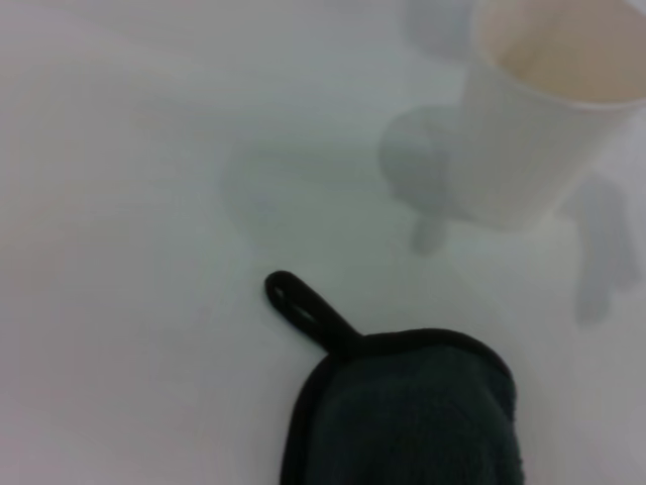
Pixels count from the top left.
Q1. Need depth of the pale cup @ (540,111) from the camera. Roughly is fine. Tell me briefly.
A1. Around 202 mm.

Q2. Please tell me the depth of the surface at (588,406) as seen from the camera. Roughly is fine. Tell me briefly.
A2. It's roughly 226 mm from the lens.

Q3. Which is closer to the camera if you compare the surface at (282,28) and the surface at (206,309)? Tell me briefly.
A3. Pretty sure it's the surface at (206,309).

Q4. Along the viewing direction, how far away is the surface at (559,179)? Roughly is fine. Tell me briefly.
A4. Estimated at 238 mm.

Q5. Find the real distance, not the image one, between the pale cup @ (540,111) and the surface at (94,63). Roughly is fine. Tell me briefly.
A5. ~215 mm

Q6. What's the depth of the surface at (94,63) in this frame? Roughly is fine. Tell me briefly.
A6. Maybe 306 mm.

